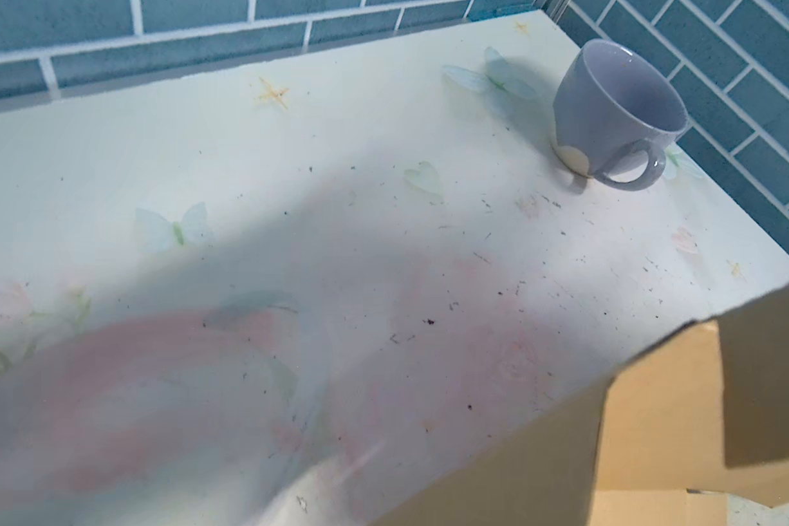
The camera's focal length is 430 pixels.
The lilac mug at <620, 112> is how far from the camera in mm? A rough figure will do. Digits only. 368
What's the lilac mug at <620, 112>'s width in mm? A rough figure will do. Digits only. 107
